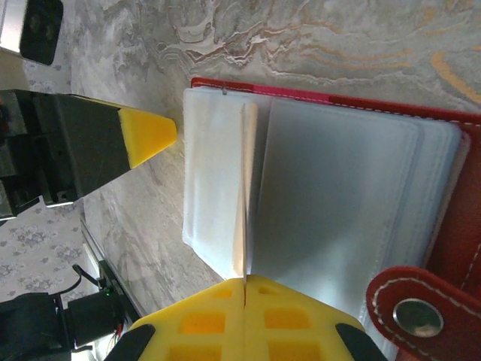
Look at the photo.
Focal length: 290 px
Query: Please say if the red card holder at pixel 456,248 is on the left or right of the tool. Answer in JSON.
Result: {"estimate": "right"}
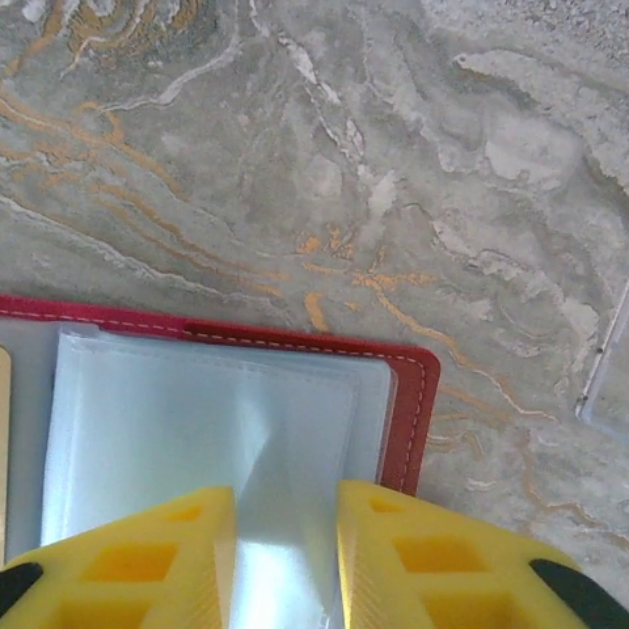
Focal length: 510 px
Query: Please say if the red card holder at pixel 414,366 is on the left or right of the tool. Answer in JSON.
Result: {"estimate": "right"}
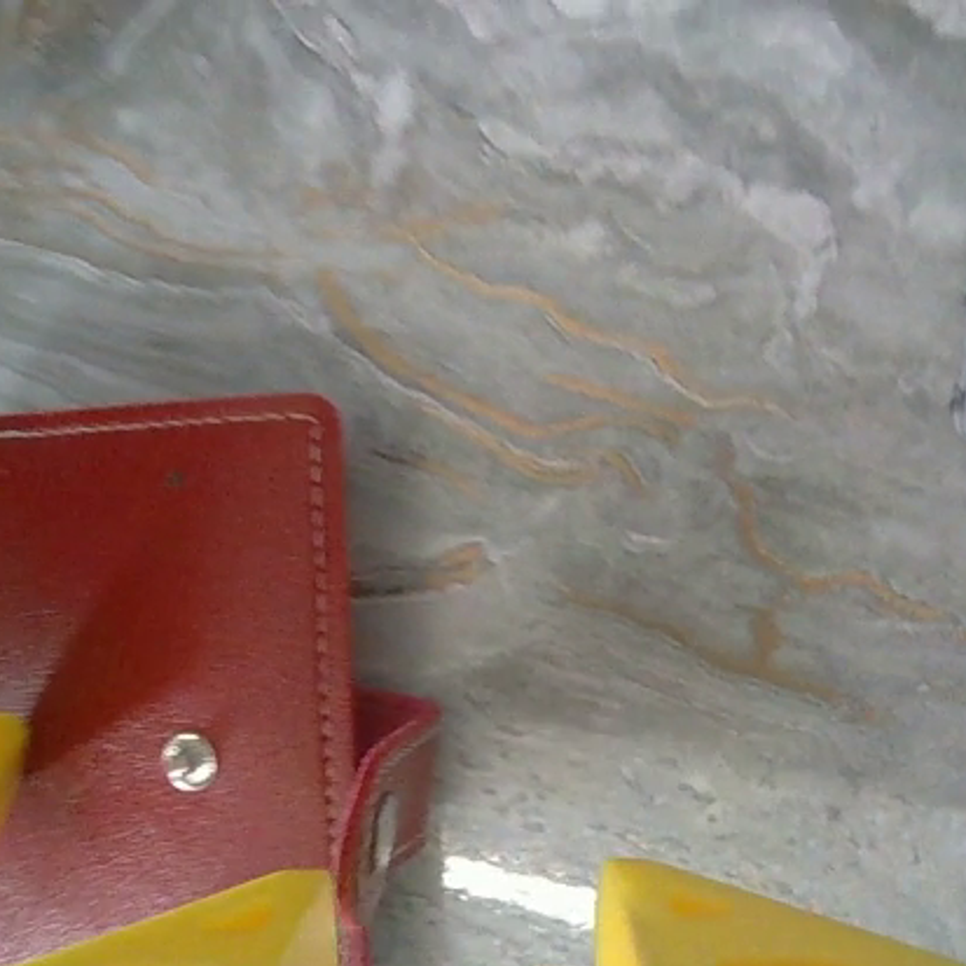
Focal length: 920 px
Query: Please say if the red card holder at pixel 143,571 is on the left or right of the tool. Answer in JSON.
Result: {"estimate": "left"}
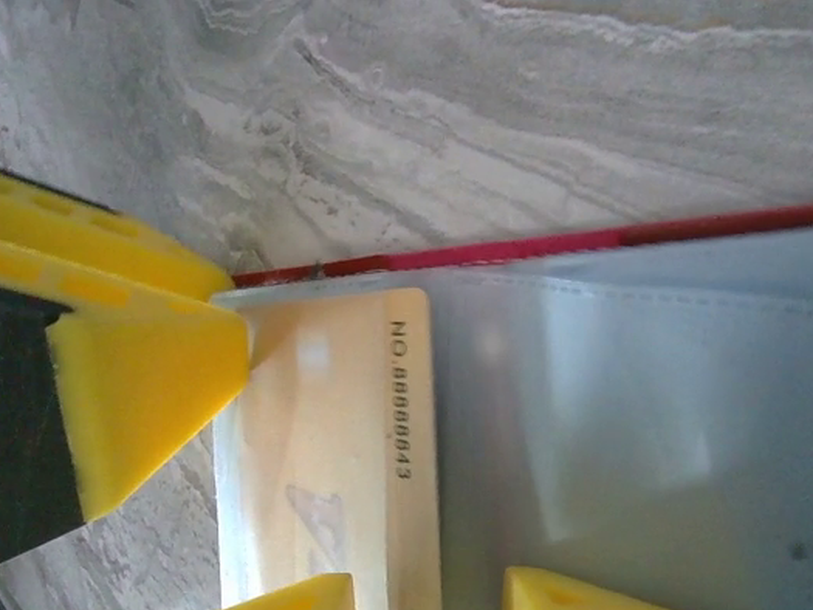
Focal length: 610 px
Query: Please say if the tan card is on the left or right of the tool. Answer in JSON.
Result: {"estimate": "left"}
